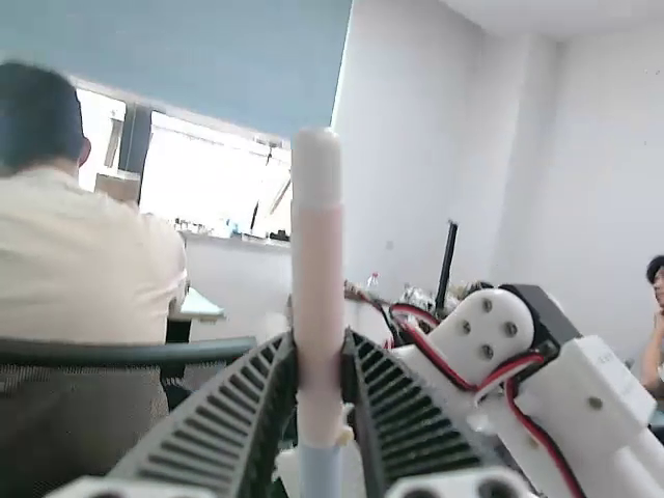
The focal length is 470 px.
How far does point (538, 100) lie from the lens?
124.74 inches

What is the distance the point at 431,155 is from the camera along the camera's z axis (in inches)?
128.88

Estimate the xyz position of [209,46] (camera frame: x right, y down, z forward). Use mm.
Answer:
(-610, -1005, 2306)

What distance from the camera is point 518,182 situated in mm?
3216

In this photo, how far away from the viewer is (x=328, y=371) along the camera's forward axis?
0.409 ft

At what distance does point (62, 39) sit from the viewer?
1.98 metres

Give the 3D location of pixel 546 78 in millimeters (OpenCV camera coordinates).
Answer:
(1436, -1166, 3176)

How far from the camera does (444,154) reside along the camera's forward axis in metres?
3.34

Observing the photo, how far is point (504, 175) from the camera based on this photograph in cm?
318.3

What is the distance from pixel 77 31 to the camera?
201.0 centimetres

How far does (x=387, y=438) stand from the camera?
90 millimetres
